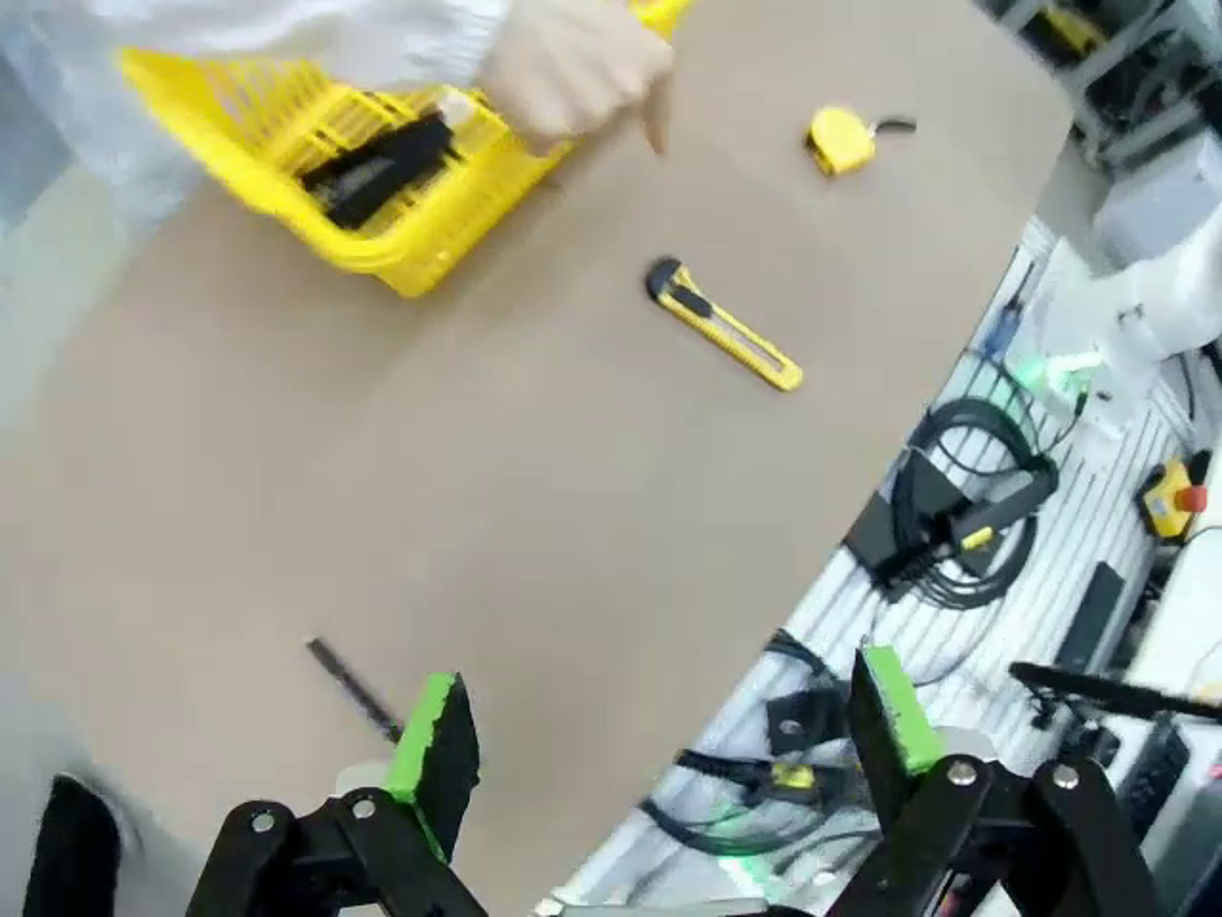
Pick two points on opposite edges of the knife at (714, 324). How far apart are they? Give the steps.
Real span ≈ 14.4 cm
Edge pixels: (649, 267), (790, 390)
Span in pixels = √((790 − 649)² + (390 − 267)²) = 187 px
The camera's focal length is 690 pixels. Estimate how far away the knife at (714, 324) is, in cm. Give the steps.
Depth = focal length × real span / span in pixels = 690 × 14.4 / 187 = 53.1 cm
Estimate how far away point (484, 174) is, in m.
0.329
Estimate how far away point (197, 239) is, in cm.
46.8
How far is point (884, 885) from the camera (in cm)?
7.1
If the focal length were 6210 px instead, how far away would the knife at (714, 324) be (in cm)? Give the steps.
Depth = focal length × real span / span in pixels = 6210 × 14.4 / 187 = 478.2 cm
